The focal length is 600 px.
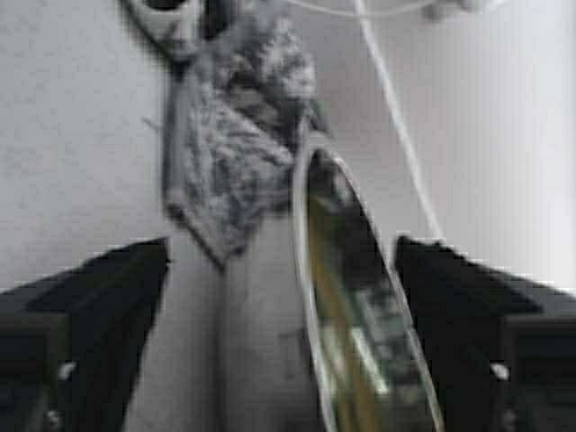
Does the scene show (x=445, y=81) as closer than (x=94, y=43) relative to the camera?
No

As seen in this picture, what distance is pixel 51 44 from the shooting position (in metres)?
0.22

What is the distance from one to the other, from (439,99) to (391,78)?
0.05 m

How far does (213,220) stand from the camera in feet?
0.98

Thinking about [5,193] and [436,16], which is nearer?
[5,193]

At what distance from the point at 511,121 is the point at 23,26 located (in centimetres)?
46.0

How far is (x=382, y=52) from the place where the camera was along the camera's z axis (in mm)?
468

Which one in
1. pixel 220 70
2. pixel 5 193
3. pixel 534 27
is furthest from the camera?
pixel 534 27

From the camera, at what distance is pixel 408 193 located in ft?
1.98

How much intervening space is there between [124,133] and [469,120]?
0.38 meters

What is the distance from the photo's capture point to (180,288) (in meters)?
0.25

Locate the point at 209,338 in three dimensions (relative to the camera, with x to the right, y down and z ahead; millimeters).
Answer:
(-35, 47, 263)

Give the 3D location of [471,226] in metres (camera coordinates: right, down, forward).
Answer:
(0.203, -0.008, 0.660)

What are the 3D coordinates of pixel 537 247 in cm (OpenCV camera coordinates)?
(30.6, 1.8, 72.7)

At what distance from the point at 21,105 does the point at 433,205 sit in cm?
49.4

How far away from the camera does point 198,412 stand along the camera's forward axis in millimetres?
235

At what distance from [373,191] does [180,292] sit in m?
0.39

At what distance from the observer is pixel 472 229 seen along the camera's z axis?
66.4 cm

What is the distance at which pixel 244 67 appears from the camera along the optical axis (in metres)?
0.35

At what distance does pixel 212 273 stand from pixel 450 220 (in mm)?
420

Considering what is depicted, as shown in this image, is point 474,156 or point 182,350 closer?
point 182,350

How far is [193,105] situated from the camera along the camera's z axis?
0.32 meters

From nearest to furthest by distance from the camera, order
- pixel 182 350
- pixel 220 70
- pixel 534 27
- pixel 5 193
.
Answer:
pixel 5 193 < pixel 182 350 < pixel 220 70 < pixel 534 27
